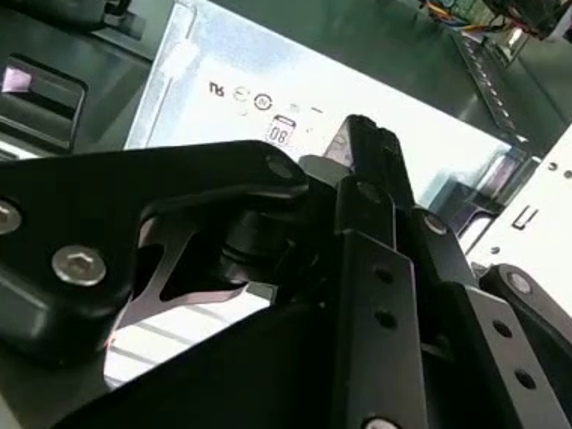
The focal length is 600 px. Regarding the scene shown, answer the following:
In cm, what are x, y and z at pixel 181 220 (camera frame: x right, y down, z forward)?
(-1.7, 0.1, 9.9)

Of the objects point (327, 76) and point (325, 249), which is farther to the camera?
point (327, 76)

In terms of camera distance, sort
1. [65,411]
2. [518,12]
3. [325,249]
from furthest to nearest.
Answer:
1. [518,12]
2. [325,249]
3. [65,411]

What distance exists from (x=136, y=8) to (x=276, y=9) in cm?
16.0

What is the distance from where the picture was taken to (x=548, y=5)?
0.214 m

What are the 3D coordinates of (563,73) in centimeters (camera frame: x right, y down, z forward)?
(11.5, -5.9, 23.8)

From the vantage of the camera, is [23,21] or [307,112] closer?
[307,112]

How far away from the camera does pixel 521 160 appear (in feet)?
0.717

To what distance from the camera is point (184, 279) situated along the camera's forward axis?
0.108 m

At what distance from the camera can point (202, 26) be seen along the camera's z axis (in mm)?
203

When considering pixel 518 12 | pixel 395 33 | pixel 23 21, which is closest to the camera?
pixel 518 12

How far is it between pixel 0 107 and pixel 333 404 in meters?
0.205

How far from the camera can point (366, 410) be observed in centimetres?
6.7

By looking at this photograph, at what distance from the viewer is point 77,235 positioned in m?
0.081

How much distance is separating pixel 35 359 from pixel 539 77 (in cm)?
25.0

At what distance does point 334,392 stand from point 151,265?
0.139 ft

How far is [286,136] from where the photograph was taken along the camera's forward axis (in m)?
0.223

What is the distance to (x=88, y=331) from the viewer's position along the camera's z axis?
2.92 inches

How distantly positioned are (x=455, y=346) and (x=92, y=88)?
271 mm

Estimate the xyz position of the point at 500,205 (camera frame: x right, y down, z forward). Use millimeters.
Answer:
(81, -3, 222)

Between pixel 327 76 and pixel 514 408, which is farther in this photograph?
pixel 327 76

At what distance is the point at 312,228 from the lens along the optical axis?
11.4cm
